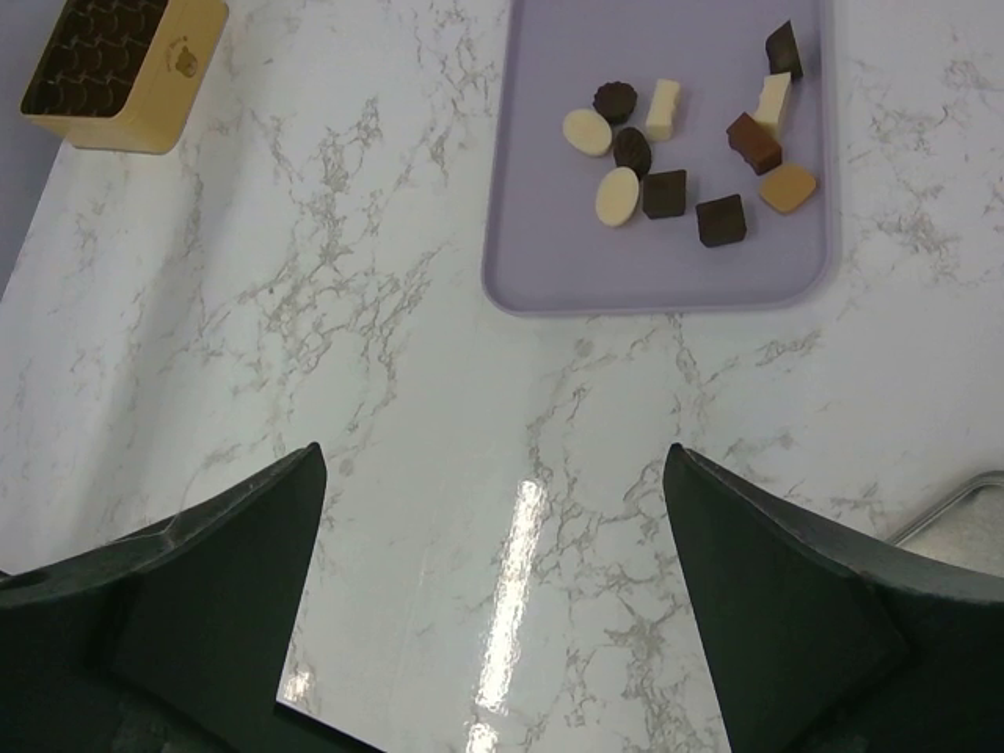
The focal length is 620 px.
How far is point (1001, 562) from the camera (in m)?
0.295
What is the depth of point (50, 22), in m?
0.720
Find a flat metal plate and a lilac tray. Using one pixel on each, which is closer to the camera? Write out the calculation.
Flat metal plate: pixel (959, 515), depth ≈ 30.5 cm
Lilac tray: pixel (659, 267), depth ≈ 39.6 cm
Compare the depths: 30.5 < 39.6
Closer to the camera: flat metal plate
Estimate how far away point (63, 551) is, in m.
0.541
